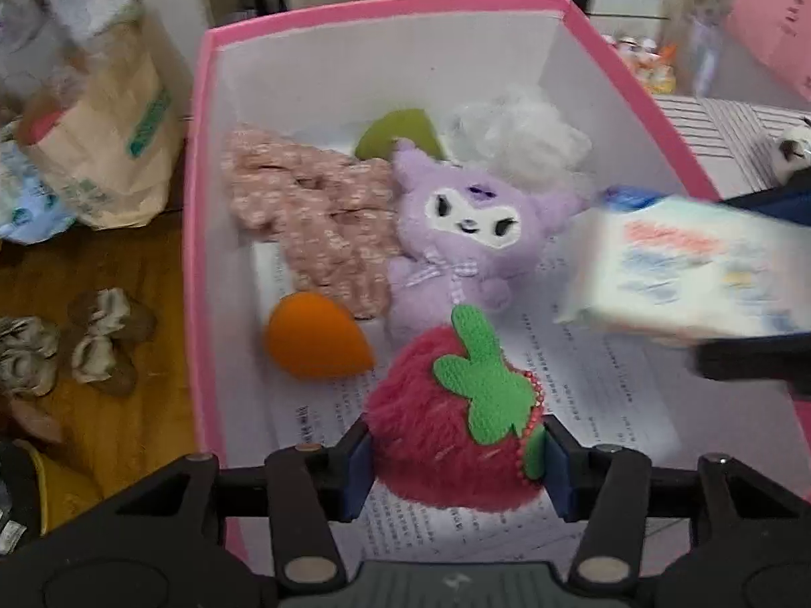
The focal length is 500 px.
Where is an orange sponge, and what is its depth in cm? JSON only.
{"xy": [317, 336], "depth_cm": 22.1}
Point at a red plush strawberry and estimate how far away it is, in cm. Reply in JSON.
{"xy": [451, 432], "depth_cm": 13.5}
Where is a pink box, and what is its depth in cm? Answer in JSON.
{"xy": [377, 8], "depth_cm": 22.6}
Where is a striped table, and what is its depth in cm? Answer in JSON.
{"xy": [739, 124], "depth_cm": 38.4}
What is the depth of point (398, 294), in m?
0.24
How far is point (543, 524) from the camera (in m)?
0.22
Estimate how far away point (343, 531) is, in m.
0.21
